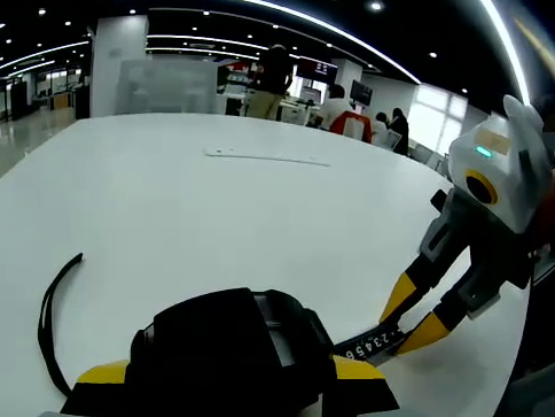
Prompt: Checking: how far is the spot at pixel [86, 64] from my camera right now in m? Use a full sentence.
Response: The distance between the lens and the spot at pixel [86, 64] is 3.69 meters.

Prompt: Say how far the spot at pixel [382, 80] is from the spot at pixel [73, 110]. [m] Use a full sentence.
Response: The straight-line distance between the spot at pixel [382, 80] and the spot at pixel [73, 110] is 8.08 meters.

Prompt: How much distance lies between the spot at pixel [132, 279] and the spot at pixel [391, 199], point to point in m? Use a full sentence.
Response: Going straight from the spot at pixel [132, 279] to the spot at pixel [391, 199] covers 0.51 meters.

